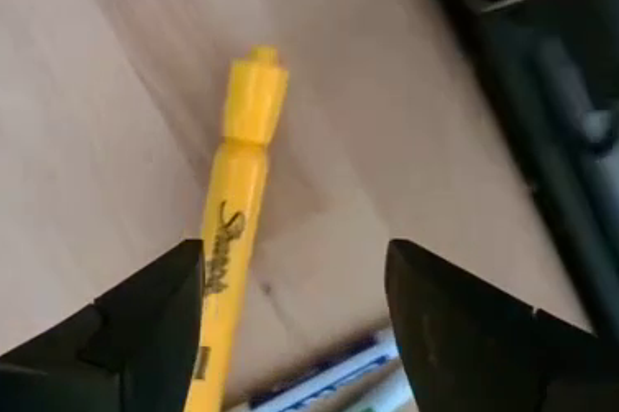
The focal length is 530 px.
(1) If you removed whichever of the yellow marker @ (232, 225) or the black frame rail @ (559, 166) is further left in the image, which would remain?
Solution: the black frame rail
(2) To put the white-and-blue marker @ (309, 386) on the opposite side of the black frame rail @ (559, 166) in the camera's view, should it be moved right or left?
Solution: right
